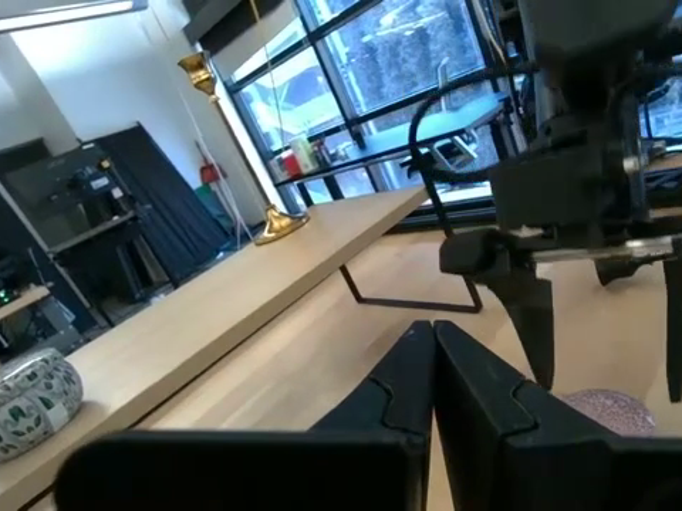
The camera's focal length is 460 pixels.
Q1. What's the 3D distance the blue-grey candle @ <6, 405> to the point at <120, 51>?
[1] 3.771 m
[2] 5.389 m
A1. 2

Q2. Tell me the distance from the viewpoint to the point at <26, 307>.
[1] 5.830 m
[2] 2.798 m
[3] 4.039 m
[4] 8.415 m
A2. 2

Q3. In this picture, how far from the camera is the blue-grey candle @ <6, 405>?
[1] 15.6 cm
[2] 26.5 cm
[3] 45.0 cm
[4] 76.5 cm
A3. 2

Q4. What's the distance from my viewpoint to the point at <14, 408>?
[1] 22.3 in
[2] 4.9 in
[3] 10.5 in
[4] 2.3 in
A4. 3

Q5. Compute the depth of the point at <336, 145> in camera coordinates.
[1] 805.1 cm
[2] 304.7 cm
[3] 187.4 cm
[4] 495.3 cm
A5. 2

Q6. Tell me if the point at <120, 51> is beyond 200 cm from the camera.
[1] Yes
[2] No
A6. 1

